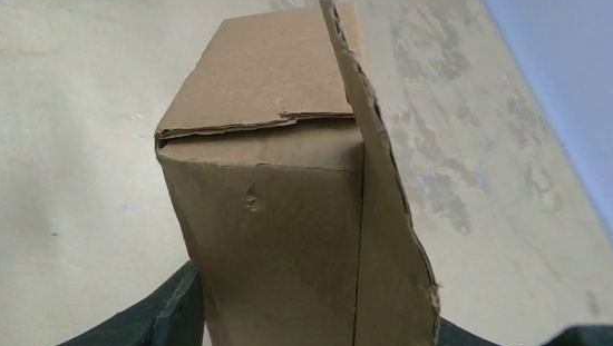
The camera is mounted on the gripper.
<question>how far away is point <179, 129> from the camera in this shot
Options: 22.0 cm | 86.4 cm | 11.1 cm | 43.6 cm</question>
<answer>11.1 cm</answer>
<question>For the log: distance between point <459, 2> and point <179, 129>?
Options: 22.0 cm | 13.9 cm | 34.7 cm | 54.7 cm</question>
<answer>54.7 cm</answer>
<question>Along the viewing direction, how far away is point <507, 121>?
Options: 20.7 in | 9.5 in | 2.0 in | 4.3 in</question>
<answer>20.7 in</answer>
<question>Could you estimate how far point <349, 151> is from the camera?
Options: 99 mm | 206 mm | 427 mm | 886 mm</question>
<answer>99 mm</answer>
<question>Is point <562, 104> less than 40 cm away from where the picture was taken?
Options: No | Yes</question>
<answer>No</answer>
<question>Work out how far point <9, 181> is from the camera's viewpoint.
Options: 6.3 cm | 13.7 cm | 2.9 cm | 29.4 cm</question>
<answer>29.4 cm</answer>
